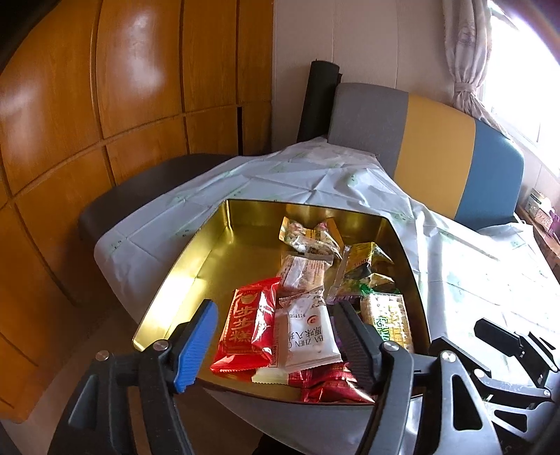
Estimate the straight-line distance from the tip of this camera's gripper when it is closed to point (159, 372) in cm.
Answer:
8.5

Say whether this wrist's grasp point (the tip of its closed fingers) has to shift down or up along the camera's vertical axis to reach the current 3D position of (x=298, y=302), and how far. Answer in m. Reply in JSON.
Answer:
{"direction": "down", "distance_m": 0.024}

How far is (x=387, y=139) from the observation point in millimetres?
832

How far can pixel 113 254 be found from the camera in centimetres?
31.1

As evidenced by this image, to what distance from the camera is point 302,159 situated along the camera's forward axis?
2.203 ft

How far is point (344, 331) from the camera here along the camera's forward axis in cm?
9.4

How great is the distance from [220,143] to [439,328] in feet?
3.812

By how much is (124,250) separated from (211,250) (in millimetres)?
174

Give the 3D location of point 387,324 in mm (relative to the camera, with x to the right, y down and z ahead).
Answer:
(107, 78, 176)

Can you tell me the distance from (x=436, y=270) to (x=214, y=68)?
115.3 centimetres

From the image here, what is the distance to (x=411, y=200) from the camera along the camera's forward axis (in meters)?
0.477

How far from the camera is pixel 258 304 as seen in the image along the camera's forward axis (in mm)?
214

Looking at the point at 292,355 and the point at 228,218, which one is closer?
the point at 292,355

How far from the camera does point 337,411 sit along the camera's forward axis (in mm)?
151

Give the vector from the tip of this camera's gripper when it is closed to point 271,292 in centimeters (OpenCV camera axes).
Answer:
(-0.4, 1.8, 9.9)

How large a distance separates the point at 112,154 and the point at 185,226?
0.515 m

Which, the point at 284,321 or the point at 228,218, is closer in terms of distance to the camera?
the point at 284,321

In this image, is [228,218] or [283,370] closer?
[283,370]

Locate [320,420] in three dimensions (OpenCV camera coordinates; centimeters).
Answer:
(4.2, 16.3, 14.6)

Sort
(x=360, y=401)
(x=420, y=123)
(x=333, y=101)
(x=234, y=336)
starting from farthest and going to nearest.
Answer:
(x=333, y=101)
(x=420, y=123)
(x=234, y=336)
(x=360, y=401)

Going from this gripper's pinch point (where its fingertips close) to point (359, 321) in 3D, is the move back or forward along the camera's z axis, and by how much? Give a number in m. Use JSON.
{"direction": "back", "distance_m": 0.041}

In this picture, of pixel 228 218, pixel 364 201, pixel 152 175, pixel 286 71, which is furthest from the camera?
pixel 286 71

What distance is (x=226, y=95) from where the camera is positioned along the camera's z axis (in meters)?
0.905

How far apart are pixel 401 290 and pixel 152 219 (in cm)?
45.5

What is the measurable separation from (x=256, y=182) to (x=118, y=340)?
33.02 inches

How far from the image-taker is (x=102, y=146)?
49.2cm

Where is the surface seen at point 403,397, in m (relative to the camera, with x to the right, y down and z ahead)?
(0.039, 0.046, 0.044)
